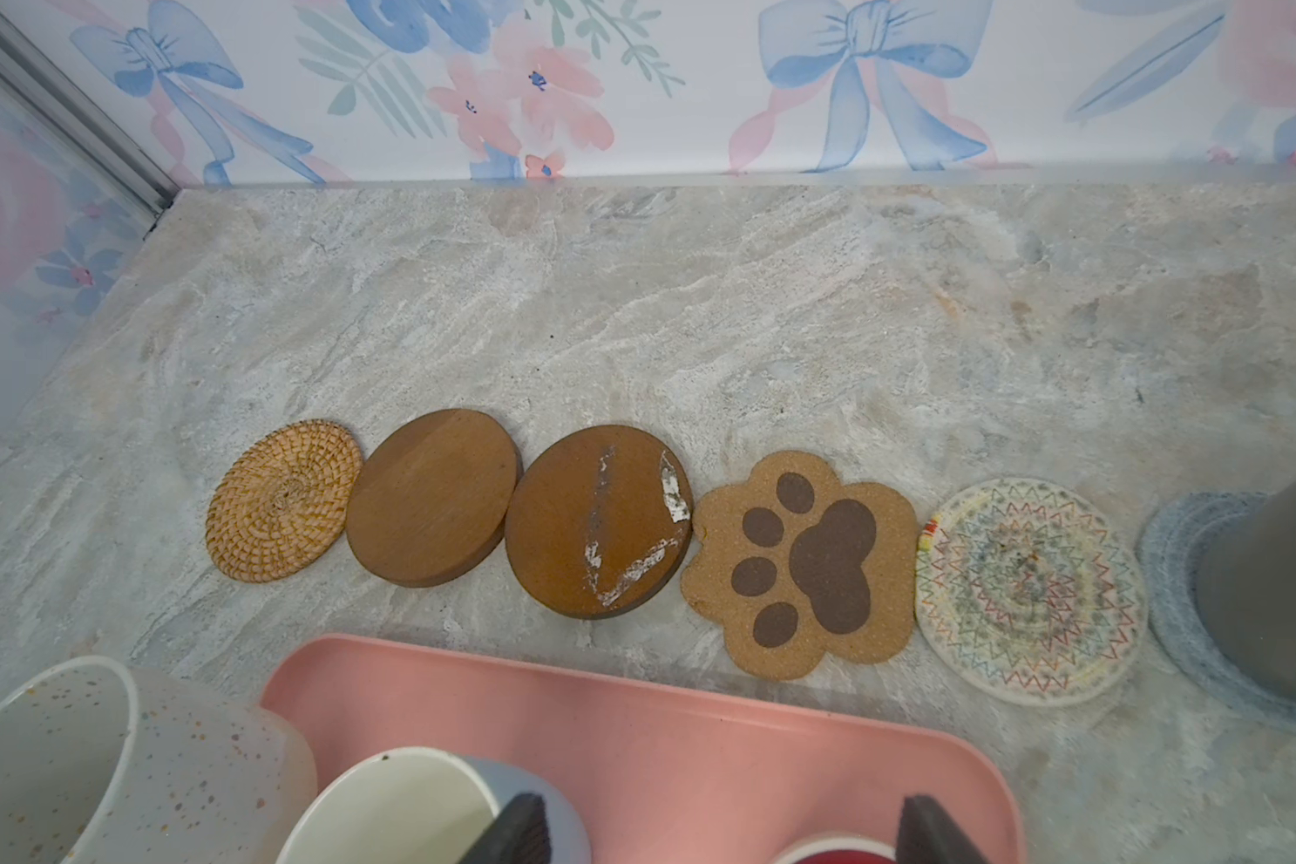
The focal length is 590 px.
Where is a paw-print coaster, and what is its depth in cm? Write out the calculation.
Pixel: (803, 570)
Edge pixels: (793, 678), (803, 453)
Apparent size = √((803 - 793)² + (678 - 453)²) = 225 px
Real size ≈ 11.9 cm
Depth = focal length · real size / apparent size = 590 · 11.9 / 225 = 31.2 cm
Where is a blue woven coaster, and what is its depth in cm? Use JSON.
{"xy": [1197, 516], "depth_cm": 29.4}
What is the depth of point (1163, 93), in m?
0.375
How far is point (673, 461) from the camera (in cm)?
34.9
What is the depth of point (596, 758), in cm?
29.0
